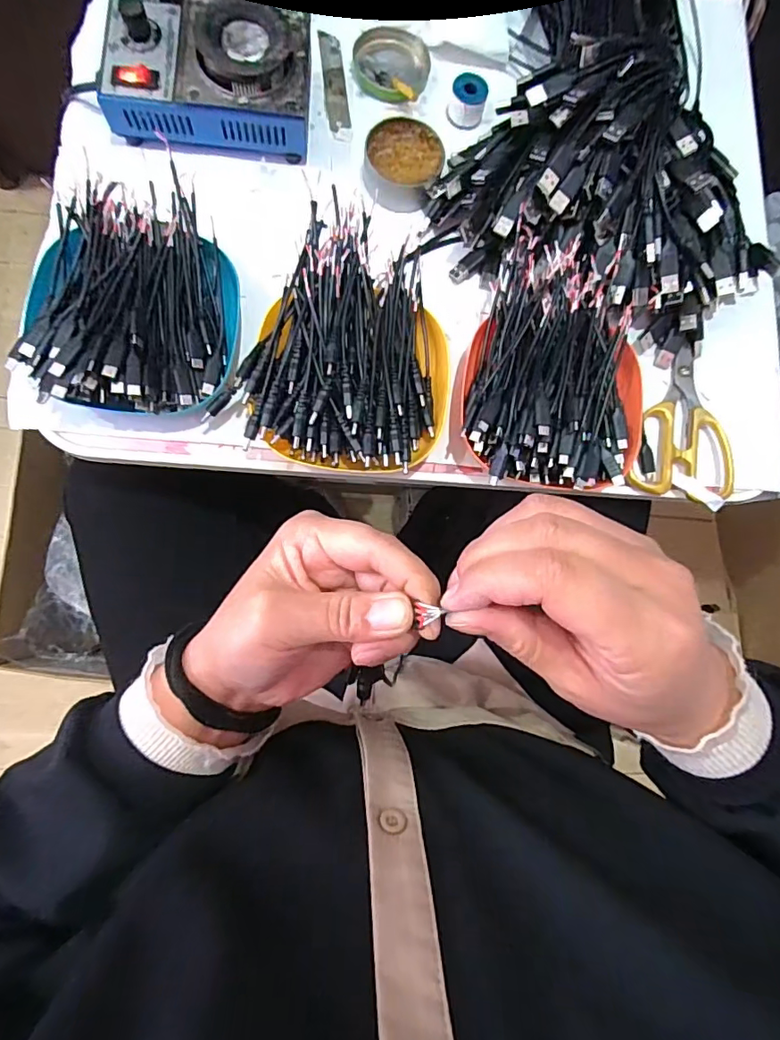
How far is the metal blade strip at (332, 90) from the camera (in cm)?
44.1
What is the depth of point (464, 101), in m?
0.43
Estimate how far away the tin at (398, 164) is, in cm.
42.3
